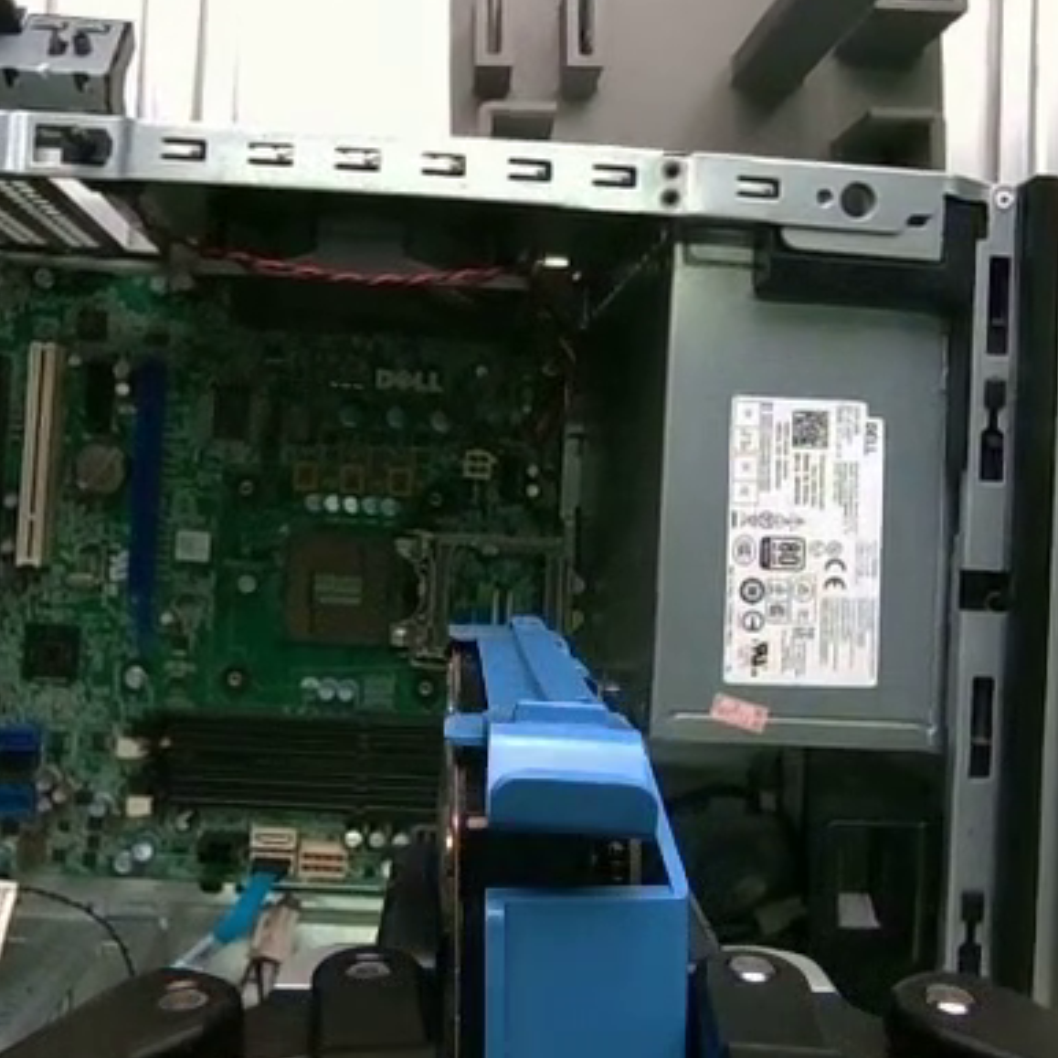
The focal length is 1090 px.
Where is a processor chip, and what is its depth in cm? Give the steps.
Location: (341, 582)
Edge pixels: (341, 533), (341, 645)
Size in the image = 645 - 533 = 112 px
Actual size: about 4.4 cm
Distance = focal length * actual size / size in the image = 1090 * 4.4 / 112 = 42.8 cm
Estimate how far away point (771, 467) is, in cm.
29.3
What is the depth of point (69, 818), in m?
0.42
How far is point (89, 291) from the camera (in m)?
0.42
